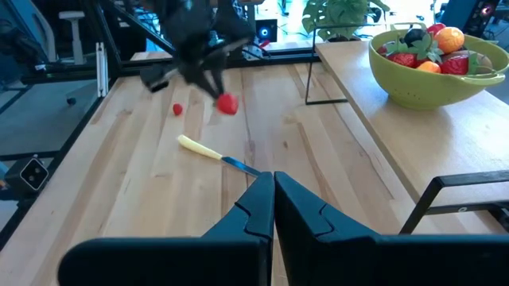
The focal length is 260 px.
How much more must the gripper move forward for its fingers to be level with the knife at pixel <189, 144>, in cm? about 38.3 cm
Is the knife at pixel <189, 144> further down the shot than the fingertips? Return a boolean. false
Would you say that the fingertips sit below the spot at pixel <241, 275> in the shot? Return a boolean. false
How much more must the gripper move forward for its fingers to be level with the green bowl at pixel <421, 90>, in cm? about 19.4 cm
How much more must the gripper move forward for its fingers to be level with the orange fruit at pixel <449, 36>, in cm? about 21.8 cm
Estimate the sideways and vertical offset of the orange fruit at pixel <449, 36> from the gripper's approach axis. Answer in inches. right by 8.4 in / up by 2.6 in
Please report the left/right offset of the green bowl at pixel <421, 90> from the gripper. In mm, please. right by 178 mm
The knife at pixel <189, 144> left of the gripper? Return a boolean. true
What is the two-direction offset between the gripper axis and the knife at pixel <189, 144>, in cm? left by 13.7 cm / down by 12.8 cm
